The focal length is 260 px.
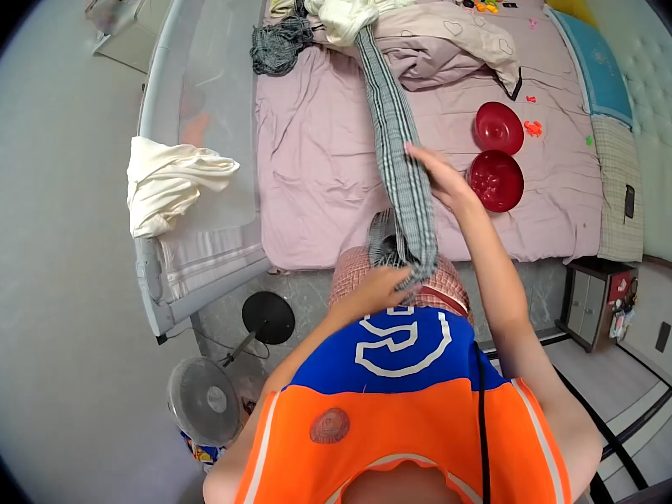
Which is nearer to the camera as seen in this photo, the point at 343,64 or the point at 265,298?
the point at 343,64

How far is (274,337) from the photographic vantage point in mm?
1520

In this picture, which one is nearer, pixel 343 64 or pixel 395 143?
pixel 395 143

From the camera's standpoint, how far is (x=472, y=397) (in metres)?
0.185

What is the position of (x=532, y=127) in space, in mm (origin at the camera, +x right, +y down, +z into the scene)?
(792, -514, 732)

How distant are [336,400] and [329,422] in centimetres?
2.9

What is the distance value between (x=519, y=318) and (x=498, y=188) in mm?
632

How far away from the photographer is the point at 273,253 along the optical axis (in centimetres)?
95.0

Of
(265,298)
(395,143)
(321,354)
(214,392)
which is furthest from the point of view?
(265,298)

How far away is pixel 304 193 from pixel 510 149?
2.618ft

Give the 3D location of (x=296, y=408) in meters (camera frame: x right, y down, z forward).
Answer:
(-0.041, 0.157, 0.223)

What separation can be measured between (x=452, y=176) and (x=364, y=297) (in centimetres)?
23.0

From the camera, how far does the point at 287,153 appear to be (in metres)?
0.896

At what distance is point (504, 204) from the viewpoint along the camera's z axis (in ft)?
2.519

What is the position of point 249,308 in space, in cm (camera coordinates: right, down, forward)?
(-57.0, 36.9, 160.3)

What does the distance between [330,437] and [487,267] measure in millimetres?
333

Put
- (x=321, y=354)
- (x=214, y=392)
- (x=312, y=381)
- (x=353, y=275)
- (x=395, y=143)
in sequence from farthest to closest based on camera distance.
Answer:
(x=214, y=392), (x=353, y=275), (x=395, y=143), (x=321, y=354), (x=312, y=381)

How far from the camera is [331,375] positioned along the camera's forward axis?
0.265m

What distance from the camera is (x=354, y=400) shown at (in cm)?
22.6

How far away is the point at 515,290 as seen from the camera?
329mm

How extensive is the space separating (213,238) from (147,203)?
0.266 meters

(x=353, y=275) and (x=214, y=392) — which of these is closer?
(x=353, y=275)

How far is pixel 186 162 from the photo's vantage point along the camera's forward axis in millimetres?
452
